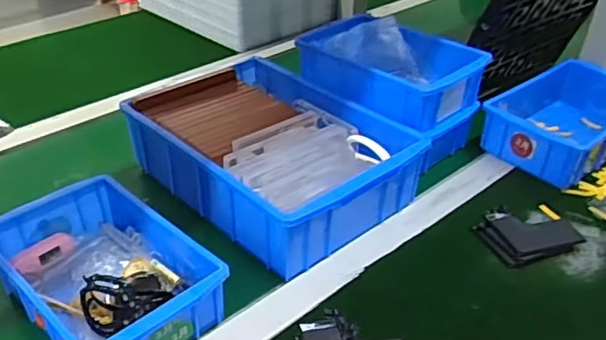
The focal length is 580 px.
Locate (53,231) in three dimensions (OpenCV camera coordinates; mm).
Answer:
(-240, 60, 552)

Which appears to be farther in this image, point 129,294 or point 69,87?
point 69,87

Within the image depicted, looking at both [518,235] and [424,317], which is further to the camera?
[518,235]

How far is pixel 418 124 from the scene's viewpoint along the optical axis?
0.638 meters

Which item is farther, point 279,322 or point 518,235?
point 518,235

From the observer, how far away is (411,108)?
2.070ft

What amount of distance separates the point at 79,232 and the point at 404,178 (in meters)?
0.335

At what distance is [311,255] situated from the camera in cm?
54.7

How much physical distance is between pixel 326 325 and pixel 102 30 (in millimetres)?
855

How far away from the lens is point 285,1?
102.9cm

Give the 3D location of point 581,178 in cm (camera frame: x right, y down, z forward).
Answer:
(32.9, 1.1, 69.3)

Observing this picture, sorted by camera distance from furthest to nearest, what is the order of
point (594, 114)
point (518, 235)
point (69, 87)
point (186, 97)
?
point (69, 87)
point (594, 114)
point (186, 97)
point (518, 235)

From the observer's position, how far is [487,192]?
0.664m

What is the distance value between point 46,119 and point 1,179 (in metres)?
0.144

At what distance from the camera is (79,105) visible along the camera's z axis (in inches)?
32.88

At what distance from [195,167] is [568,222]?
403mm

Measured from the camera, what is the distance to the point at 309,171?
0.574 meters

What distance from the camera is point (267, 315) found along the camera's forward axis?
50.1 centimetres

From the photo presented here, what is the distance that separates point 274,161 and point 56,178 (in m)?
0.285

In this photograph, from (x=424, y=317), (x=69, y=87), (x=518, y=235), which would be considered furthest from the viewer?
(x=69, y=87)

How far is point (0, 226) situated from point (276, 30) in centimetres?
64.6

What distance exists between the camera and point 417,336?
1.637 ft

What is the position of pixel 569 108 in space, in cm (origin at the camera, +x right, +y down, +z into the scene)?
(37.4, -8.4, 83.3)
